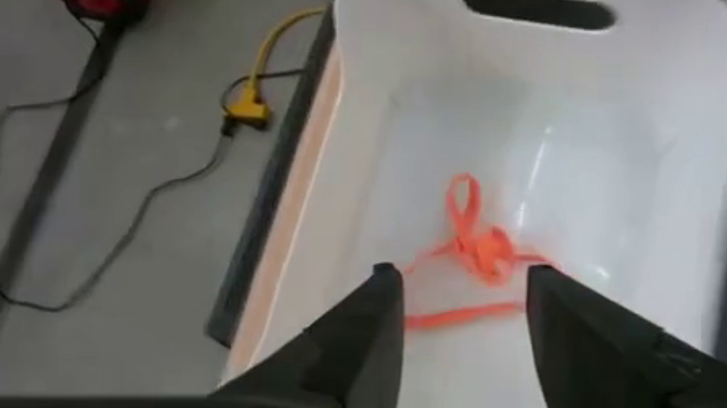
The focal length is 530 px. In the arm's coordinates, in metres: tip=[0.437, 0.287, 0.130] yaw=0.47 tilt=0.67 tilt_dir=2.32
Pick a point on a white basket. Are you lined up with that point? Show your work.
White basket: at (594, 119)
Where the gripper would land, going straight down: (504, 320)
Gap right in the image ≈ 0.043 m
Gap up in the image ≈ 0.085 m
Image right, in the arm's axes = (cos(yaw), sin(yaw)) = (cos(0.47), sin(0.47)) = (0.892, 0.453)
Image up, in the arm's axes = (-sin(yaw), cos(yaw)) = (-0.453, 0.892)
Move = gap right * image right + gap up * image up = 0.043 * (0.892, 0.453) + 0.085 * (-0.453, 0.892) = (0.000, 0.095) m
Target = tip + move = (0.437, 0.287) + (0.000, 0.095) = (0.437, 0.382) m
Distance to move = sqrt(0.000^2 + 0.095^2) = 0.095 m
Lined up (within 0.02 m)? 0.095 >= 0.02, so no
